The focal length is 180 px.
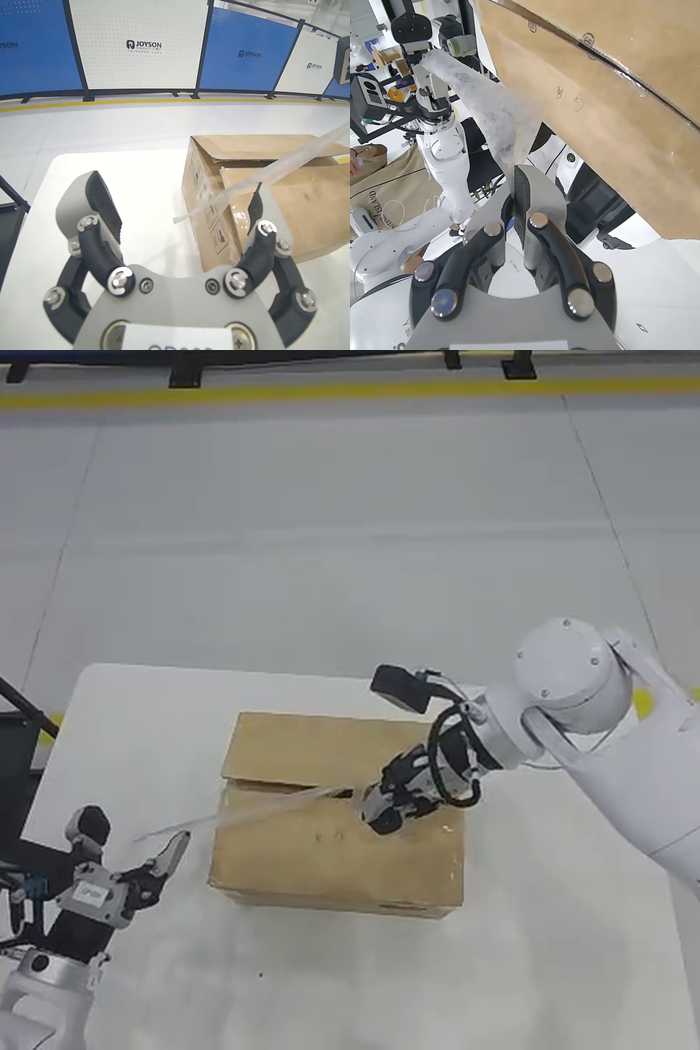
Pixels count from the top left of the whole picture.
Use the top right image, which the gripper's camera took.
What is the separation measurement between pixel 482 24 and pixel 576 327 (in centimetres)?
27.1

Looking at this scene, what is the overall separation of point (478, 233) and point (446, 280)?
21 millimetres

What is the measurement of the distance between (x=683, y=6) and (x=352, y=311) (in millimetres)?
619

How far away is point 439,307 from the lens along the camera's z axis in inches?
2.41

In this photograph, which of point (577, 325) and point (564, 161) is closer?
point (577, 325)

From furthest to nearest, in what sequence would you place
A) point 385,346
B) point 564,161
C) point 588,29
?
point 564,161 → point 385,346 → point 588,29

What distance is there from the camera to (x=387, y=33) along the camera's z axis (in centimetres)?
144.7

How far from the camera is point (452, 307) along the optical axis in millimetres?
61

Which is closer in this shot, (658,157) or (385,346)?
(658,157)

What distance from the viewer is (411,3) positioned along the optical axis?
46.3cm

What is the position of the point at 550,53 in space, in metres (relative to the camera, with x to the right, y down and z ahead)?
(0.022, -0.108, 0.158)

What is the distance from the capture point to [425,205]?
823 mm

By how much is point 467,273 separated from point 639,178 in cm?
16.6

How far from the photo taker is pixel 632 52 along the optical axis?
0.104 meters

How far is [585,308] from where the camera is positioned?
0.062 m

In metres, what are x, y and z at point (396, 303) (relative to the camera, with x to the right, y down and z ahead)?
(-0.250, 0.252, 0.339)

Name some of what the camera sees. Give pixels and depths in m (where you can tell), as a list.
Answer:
- tape strip (503, 126)
- box (663, 83): 0.100 m

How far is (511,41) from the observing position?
184 mm
